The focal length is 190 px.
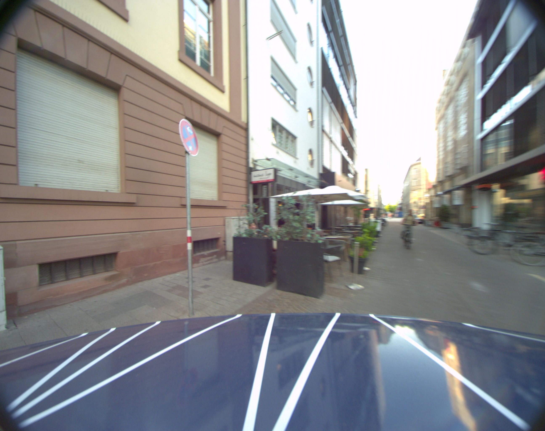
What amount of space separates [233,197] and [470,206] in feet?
77.9

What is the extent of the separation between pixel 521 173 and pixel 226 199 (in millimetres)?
16756

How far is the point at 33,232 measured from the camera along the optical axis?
9.56 ft

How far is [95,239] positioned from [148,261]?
1047mm

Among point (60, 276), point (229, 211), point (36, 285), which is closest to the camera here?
point (36, 285)

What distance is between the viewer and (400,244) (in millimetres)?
10815

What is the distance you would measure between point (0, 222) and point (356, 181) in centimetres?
3218

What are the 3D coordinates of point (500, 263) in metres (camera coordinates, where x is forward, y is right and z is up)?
(6.31, 7.50, -1.50)

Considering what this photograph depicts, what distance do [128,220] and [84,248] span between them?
836 mm

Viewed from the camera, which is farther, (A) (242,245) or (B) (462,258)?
(B) (462,258)

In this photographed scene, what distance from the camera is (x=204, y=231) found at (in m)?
5.59

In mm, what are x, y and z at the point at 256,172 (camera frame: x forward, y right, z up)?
(7887, -711, 1839)

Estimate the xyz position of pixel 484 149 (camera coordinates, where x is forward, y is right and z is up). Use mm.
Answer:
(15345, 16933, 5454)

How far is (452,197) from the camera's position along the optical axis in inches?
899

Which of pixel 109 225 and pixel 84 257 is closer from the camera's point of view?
pixel 84 257

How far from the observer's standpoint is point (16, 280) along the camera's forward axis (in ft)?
8.97

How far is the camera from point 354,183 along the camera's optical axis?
2865 centimetres

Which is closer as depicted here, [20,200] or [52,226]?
[20,200]

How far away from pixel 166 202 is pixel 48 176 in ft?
6.18

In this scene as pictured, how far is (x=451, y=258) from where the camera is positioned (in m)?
7.31

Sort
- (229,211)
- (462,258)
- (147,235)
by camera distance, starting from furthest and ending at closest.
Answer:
(462,258) → (229,211) → (147,235)

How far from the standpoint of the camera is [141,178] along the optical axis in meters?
4.18

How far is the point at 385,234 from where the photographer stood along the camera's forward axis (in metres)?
15.8
